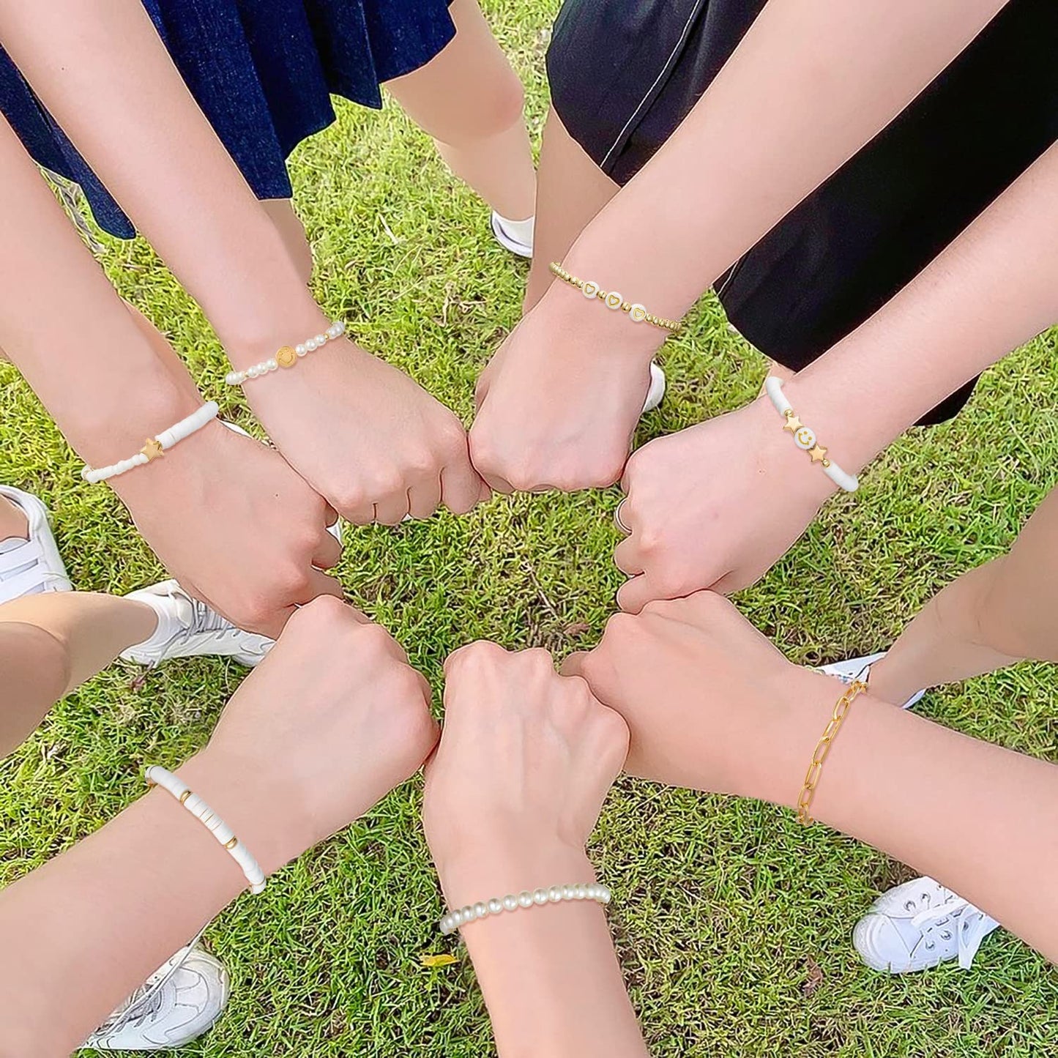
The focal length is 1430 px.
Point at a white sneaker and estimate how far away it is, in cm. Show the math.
Location: (190, 630)
Endpoints: (125, 597), (268, 651)
Apparent size = sqrt((268 - 125)^2 + (651 - 597)^2) = 153 px
True size: about 19.0 cm
Depth = focal length * true size / apparent size = 1430 * 19.0 / 153 = 177.6 cm
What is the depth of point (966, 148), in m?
1.239
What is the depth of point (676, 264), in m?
1.240
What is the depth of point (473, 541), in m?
1.906
